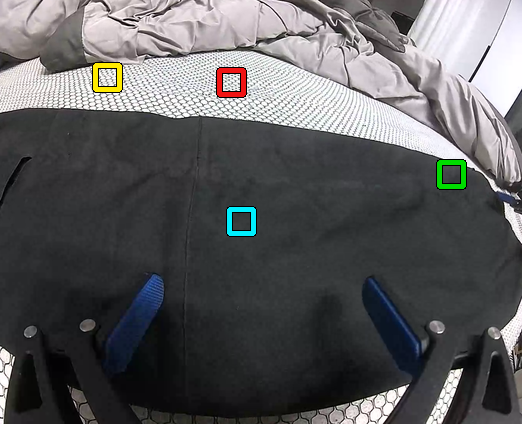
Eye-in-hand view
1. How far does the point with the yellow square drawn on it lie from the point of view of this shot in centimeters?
Roughly 28.7 cm from the viewpoint.
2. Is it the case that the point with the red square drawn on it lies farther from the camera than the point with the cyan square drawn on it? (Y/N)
Y
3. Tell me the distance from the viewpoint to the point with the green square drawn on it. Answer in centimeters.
31.1 cm.
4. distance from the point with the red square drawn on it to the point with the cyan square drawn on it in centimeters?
About 30.0 cm, straight-line.
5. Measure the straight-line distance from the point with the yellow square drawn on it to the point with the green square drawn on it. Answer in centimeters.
Straight line: 60.4 cm.
